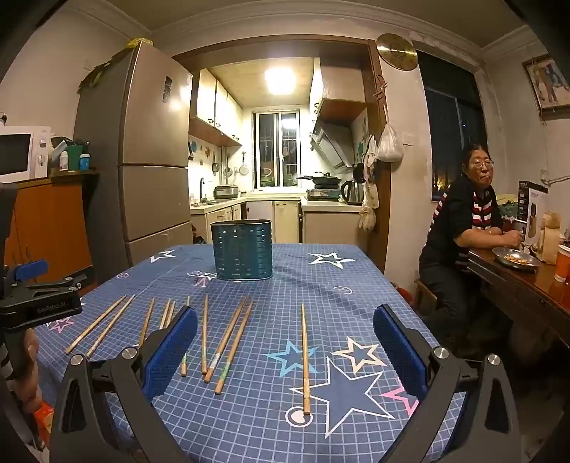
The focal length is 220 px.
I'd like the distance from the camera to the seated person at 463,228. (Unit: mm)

approximately 710 mm

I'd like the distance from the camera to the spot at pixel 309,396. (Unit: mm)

approximately 197 mm

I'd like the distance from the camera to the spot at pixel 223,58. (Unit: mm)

approximately 1259 mm

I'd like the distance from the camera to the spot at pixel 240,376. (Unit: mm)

approximately 233 mm

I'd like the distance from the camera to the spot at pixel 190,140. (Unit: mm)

approximately 2326 mm

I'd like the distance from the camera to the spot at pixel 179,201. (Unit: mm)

approximately 1199 mm

